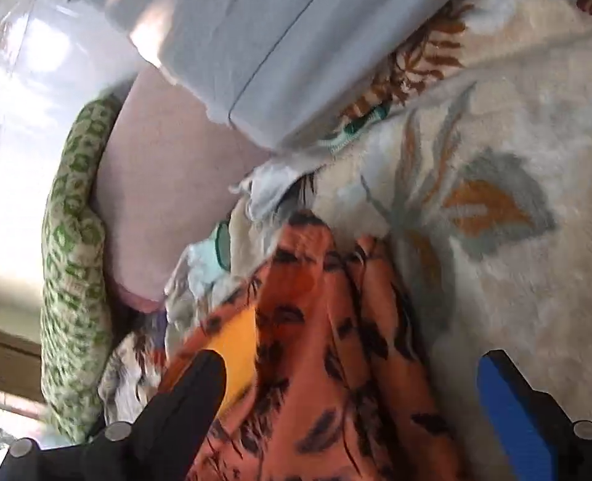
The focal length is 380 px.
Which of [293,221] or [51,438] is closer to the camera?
[293,221]

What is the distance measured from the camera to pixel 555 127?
0.502 ft

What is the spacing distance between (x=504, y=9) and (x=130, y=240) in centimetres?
55.2

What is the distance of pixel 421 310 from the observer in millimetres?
203

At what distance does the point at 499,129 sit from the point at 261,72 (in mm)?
155

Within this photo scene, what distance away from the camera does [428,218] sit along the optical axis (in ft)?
0.710

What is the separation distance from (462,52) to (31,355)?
159.5 centimetres

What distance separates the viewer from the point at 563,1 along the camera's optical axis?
15.4 centimetres

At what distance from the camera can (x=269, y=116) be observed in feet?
0.811

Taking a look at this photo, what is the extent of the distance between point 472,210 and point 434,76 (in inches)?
4.45

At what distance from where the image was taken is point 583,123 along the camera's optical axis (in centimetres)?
14.0

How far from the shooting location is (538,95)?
0.163 m

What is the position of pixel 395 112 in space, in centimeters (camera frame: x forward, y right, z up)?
(26.8, 7.3, 9.8)

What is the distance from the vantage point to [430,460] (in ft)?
0.474

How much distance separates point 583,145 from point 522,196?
43 millimetres

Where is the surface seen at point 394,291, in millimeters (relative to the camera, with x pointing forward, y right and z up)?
(200, 53, -28)

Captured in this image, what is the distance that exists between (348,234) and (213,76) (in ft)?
0.511

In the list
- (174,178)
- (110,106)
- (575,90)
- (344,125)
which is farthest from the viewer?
(110,106)

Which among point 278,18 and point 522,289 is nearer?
point 522,289

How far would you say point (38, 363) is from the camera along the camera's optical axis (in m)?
1.166

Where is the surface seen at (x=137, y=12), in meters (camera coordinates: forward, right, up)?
(0.278, -0.151, 0.205)

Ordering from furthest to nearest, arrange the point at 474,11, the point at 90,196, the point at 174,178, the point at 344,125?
the point at 90,196, the point at 174,178, the point at 344,125, the point at 474,11

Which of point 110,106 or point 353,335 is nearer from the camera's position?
point 353,335
